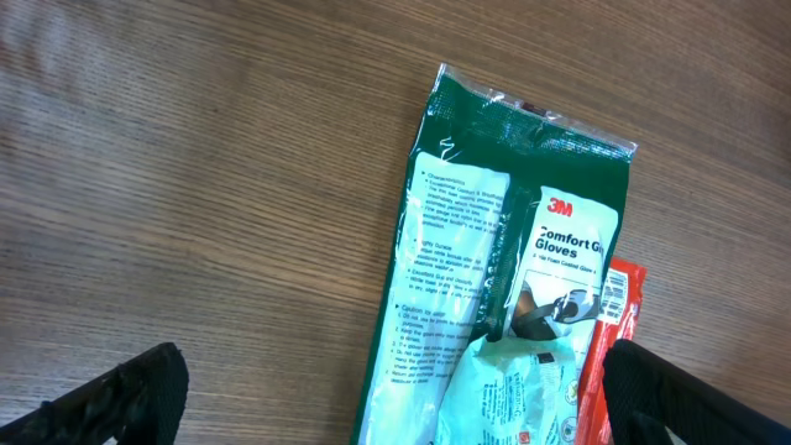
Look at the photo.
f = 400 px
Where does the pack near (517, 178) sit relative to the end effector, in its frame, along all three axes in millimetres? 63 right, 0 up, 131 forward
Relative to where the hand is now, is the barcode label near (616, 283) left or right? right
I need the approach-axis distance from the fingertips to the barcode label near (616, 283). Use millimetres. 128
